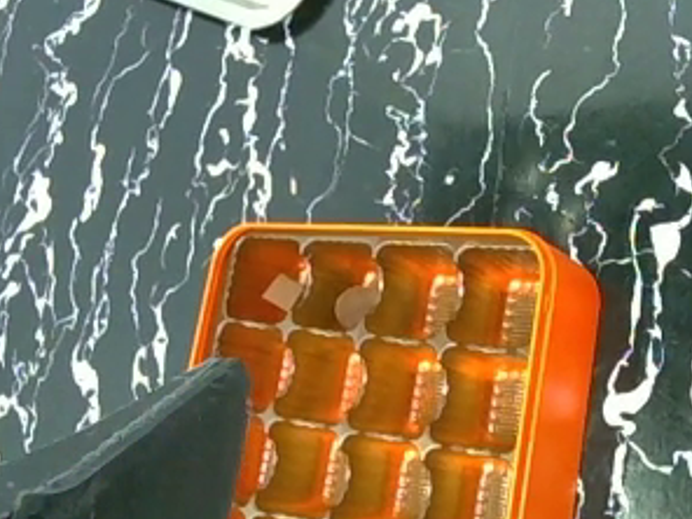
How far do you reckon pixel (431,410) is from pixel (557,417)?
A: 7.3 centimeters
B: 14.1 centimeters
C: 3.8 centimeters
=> A
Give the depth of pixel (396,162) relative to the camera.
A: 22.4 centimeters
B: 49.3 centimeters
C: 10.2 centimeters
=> B
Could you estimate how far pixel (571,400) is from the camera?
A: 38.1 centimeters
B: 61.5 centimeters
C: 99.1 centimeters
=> A
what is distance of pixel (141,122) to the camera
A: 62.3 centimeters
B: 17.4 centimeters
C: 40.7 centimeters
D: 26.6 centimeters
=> A
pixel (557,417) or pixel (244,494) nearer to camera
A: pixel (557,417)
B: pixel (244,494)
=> A
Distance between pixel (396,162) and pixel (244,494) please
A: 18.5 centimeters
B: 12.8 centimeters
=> A
